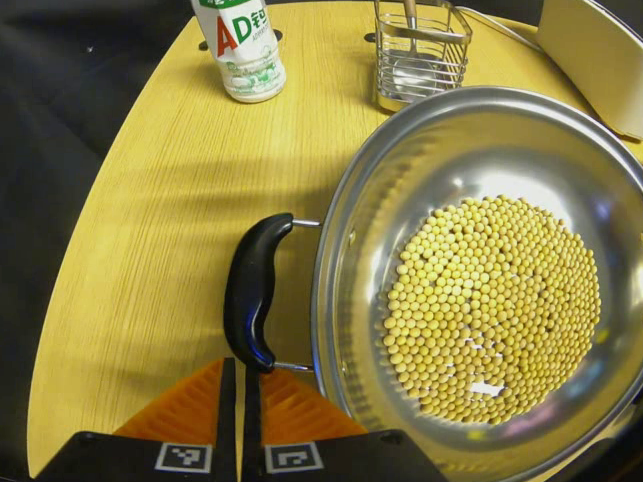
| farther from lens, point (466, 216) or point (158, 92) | Point (158, 92) |
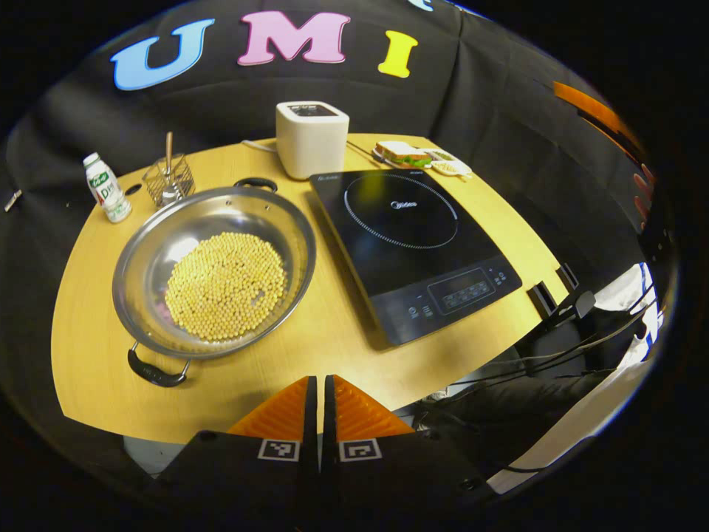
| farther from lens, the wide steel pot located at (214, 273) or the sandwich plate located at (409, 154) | The sandwich plate |
